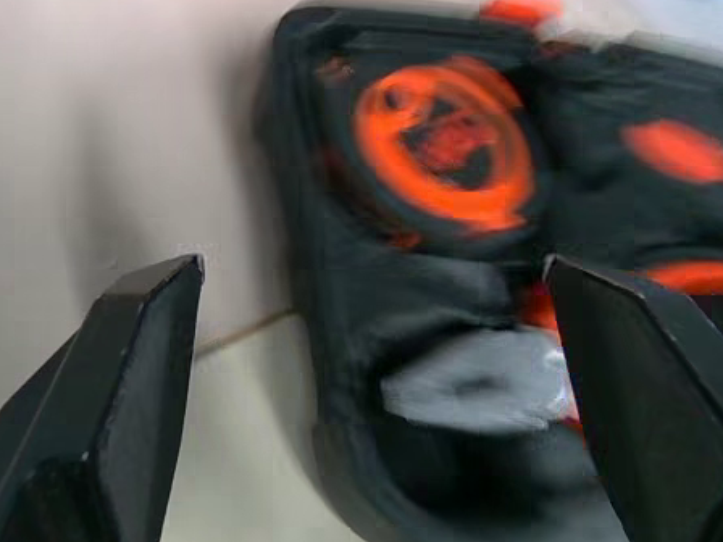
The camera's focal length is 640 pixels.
Pixel (617,23) and pixel (423,431) differ in depth, and the closer of them is pixel (423,431).
Of pixel (507,58) and pixel (260,312), the one with the larger depth is pixel (507,58).
The z-distance from the camera to pixel (699,141) is 19.1 cm.
Relative to the camera, pixel (333,533) sits at a depth of 13.1 cm.
Seen from the camera, pixel (0,342) lies at a depth of 12.0 cm.
distance from pixel (699,141) to pixel (617,23) is roughly 11.7 cm
